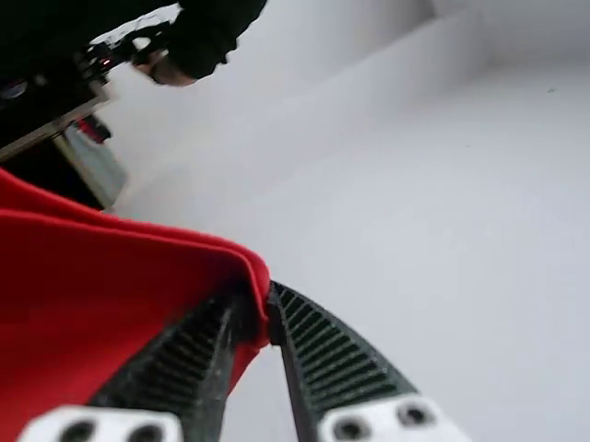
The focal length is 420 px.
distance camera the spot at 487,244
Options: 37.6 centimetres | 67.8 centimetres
67.8 centimetres
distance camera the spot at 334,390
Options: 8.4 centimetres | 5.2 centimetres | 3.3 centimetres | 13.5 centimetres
8.4 centimetres
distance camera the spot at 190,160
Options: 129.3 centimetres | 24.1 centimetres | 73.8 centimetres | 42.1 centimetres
129.3 centimetres
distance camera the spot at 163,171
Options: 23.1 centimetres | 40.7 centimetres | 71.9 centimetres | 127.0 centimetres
127.0 centimetres
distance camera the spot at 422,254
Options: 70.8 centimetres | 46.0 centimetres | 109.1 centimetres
70.8 centimetres
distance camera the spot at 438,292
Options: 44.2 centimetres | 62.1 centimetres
62.1 centimetres
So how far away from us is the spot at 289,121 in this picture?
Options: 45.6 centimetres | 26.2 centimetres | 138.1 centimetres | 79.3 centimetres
138.1 centimetres
